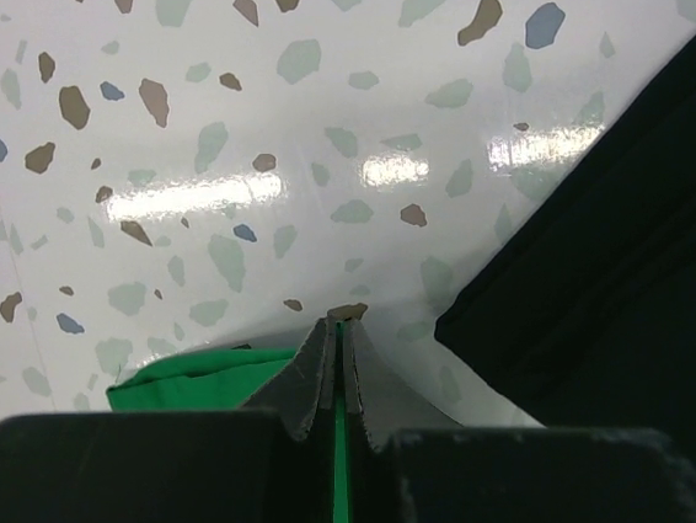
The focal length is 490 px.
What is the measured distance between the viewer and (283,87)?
195mm

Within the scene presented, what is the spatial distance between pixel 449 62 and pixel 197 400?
0.608 feet

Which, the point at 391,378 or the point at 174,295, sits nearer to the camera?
the point at 391,378

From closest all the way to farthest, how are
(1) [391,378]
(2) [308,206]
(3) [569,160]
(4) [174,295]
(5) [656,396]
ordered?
(1) [391,378], (5) [656,396], (3) [569,160], (2) [308,206], (4) [174,295]

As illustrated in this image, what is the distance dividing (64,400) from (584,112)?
27.9 centimetres

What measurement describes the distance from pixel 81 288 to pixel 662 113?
25.6 cm

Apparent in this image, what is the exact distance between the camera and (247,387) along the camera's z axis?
223mm

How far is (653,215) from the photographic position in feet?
0.52

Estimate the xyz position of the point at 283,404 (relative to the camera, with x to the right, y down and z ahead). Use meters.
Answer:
(-0.011, 0.024, 0.080)

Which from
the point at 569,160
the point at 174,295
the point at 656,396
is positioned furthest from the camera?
the point at 174,295

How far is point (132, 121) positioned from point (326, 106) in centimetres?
8.7

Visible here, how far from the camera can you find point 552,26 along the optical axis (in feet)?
0.57

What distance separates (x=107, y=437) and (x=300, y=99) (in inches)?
7.09

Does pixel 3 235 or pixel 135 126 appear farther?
pixel 3 235

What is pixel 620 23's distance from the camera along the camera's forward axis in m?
0.17

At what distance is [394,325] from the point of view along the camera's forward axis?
8.20 inches

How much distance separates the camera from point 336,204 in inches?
7.94

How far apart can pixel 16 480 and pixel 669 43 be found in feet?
0.69

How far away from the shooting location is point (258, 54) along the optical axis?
19.4cm

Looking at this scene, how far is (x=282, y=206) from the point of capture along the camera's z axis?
0.676ft

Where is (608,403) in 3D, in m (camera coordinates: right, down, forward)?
(0.083, 0.045, 0.153)

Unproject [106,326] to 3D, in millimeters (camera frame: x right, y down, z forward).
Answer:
(-120, 32, 236)

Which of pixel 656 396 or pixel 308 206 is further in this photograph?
pixel 308 206
